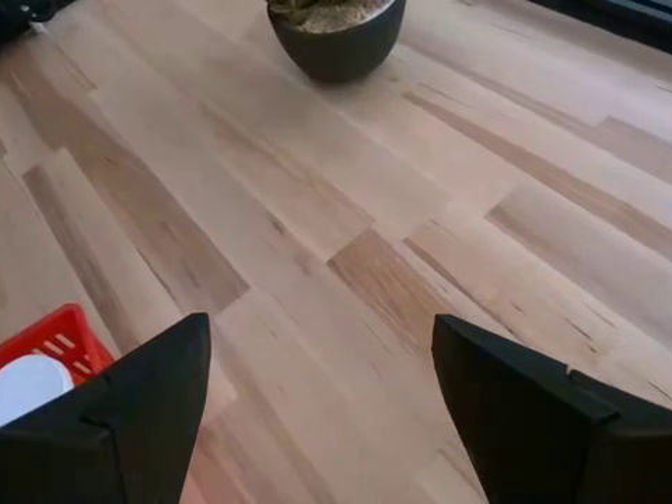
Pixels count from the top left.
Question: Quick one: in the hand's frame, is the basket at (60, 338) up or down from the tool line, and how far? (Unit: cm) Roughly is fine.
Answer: down: 7 cm

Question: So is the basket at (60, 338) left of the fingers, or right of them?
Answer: left

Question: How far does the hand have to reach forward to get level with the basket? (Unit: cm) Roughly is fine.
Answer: around 11 cm

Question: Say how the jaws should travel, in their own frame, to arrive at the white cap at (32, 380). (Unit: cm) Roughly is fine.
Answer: left: 13 cm, then down: 7 cm, then forward: 8 cm

